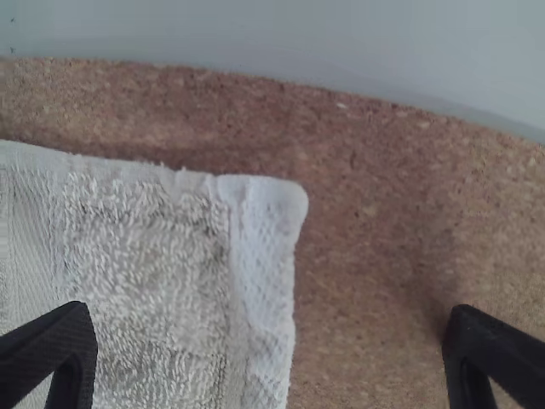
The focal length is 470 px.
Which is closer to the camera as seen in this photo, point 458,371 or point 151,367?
point 458,371

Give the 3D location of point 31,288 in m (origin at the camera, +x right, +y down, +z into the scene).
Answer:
(-0.074, 0.022, 0.120)

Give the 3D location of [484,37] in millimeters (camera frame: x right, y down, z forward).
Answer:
(49, -42, 94)

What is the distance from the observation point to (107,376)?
0.12 m

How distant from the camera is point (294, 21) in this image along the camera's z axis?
3.94 inches

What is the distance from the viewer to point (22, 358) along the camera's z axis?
2.54 inches

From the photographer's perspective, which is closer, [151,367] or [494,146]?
[494,146]

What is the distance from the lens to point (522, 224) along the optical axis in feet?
0.32

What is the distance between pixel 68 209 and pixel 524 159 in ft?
0.38

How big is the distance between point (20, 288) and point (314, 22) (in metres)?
0.11

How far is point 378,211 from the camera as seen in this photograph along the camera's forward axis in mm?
102

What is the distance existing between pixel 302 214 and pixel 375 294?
0.03 meters

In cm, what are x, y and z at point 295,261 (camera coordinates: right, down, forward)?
(0.4, 1.0, 10.6)

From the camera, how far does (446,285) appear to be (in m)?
0.10

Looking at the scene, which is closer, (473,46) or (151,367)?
(473,46)

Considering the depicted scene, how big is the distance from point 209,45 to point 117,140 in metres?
0.03

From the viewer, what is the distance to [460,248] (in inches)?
3.97

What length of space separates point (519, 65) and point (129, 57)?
0.319ft

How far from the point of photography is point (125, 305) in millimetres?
115

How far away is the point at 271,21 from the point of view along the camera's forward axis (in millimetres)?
101

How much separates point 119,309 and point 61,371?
32 millimetres
